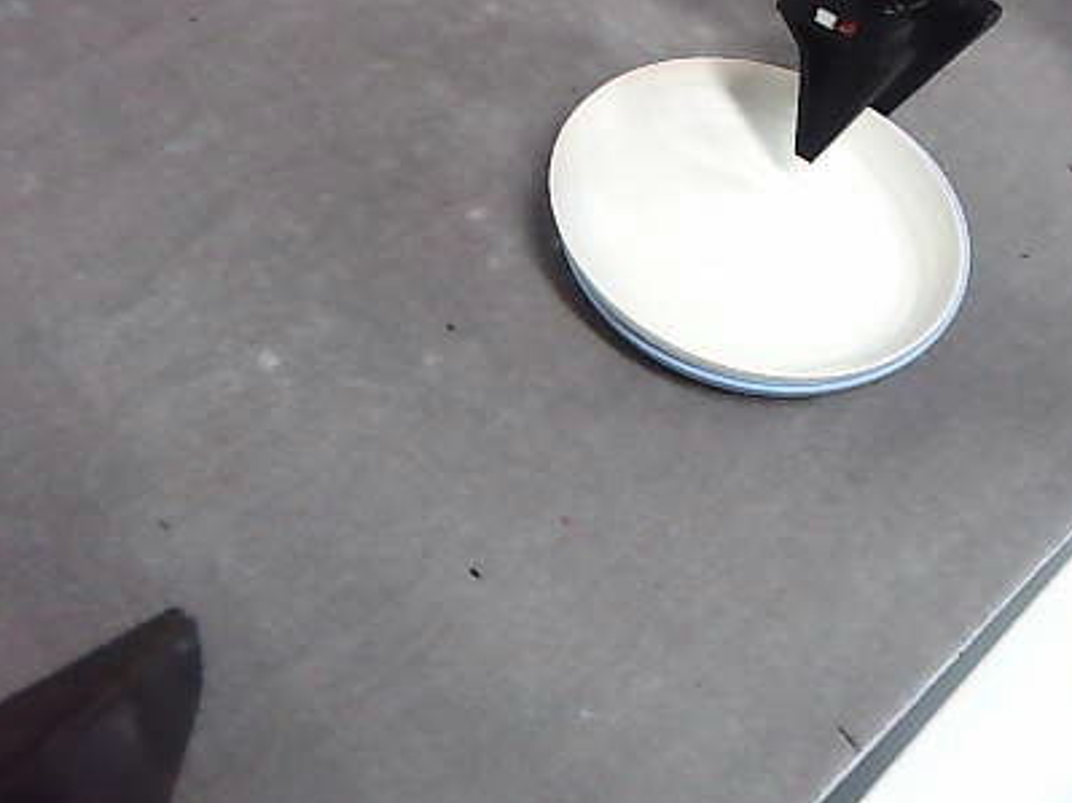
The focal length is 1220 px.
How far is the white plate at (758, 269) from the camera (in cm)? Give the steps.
Physical size ≈ 20.3 cm
Opposite edges: (560, 137), (947, 324)
Size in the image = √((947 − 560)² + (324 − 137)²) = 430 px
Depth = focal length × physical size / size in the image = 1220 × 20.3 / 430 = 57.6 cm
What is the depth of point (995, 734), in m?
0.478
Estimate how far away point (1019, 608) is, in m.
0.514
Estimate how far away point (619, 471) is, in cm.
52.3
